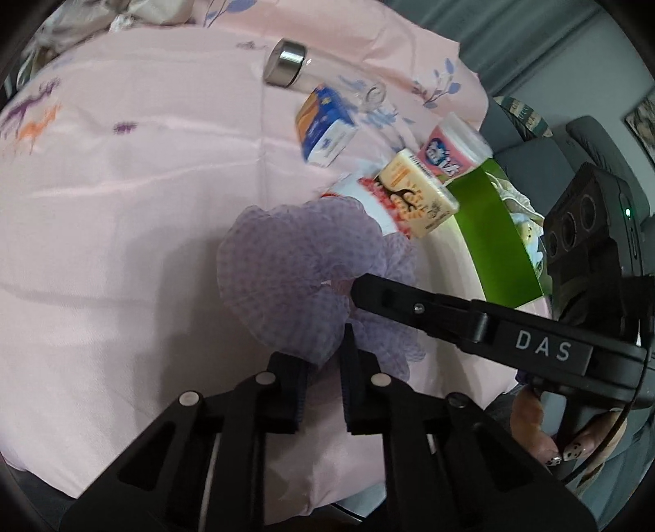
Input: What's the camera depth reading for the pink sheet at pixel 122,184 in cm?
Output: 11.6
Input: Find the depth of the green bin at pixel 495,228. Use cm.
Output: 24.1
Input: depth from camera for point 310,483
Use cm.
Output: 9.8
